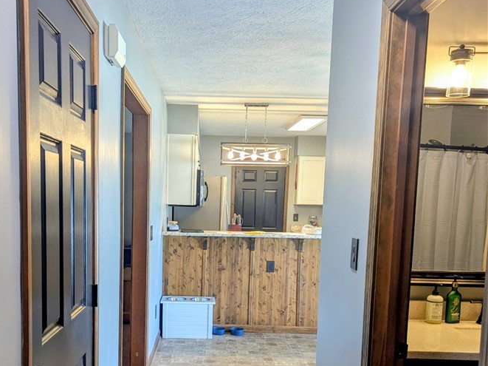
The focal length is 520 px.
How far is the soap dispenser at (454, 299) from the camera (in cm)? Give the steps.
Opposite edges: (454, 280), (452, 324)
True span ≈ 19.3 cm
Span in pixels = √((454 - 452)² + (324 - 280)²) = 44 px
Distance from the camera = focal length · true span / span in pixels = 520 · 19.3 / 44 = 228.1 cm
